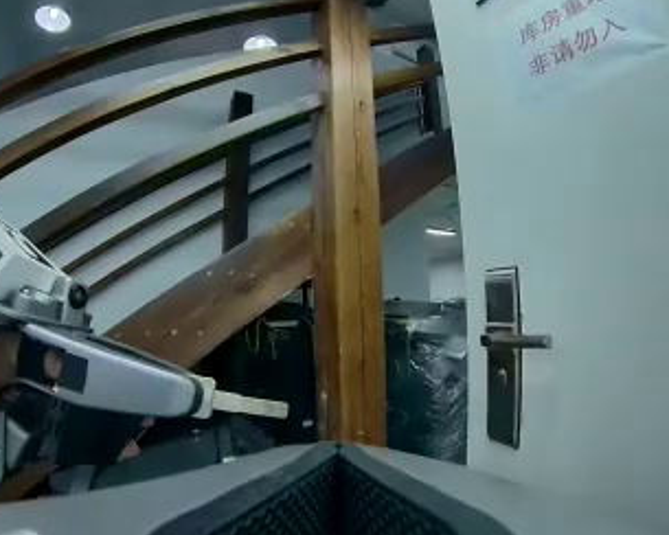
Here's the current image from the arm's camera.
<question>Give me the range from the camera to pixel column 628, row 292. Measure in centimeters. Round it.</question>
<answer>Around 37cm.</answer>
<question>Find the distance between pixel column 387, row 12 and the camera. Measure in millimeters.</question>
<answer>1239mm.</answer>
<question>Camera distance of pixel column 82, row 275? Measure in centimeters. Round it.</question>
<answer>The camera is 187cm from pixel column 82, row 275.</answer>
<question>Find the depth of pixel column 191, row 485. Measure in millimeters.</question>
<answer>Close to 67mm.</answer>
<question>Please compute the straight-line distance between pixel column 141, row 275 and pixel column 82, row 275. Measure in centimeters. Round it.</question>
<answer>I get 39cm.</answer>
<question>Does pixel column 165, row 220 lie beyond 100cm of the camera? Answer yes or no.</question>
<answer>yes</answer>
